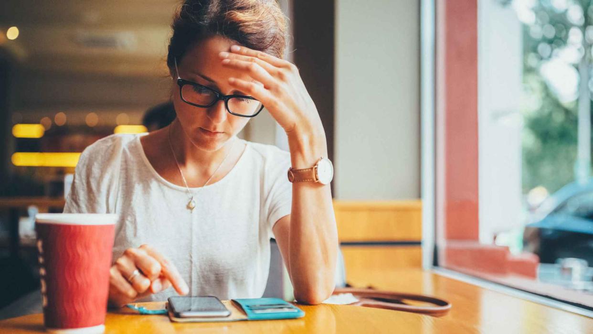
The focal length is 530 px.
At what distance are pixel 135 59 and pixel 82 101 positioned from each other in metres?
1.77

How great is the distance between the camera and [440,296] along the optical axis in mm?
1952

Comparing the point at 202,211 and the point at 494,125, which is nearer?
the point at 202,211

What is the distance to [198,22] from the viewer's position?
114cm

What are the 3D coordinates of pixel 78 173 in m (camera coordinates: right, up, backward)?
(-0.50, -0.01, -1.22)

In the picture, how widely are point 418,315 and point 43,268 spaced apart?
557 millimetres

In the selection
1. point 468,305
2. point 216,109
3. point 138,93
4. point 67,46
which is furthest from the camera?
point 138,93

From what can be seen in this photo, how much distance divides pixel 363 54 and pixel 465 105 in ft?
2.28

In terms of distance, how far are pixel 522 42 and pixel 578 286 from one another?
1.98 metres

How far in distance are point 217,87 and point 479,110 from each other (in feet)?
8.20

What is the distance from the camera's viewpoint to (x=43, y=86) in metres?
9.61

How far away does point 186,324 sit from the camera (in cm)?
75

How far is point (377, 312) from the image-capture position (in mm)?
871

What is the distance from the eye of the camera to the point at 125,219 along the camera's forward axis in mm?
1232

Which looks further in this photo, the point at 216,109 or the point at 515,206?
the point at 515,206

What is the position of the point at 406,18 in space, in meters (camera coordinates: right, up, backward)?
(0.65, 0.87, -3.16)

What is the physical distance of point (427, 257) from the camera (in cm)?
304

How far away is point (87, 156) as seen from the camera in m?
1.25

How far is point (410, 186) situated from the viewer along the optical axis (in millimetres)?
3170

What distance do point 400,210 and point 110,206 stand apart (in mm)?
2044

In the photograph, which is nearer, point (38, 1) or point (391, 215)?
point (391, 215)

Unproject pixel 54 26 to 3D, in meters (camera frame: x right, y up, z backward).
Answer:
(-3.27, 1.89, -7.22)

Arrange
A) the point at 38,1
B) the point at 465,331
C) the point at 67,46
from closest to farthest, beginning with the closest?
1. the point at 465,331
2. the point at 38,1
3. the point at 67,46
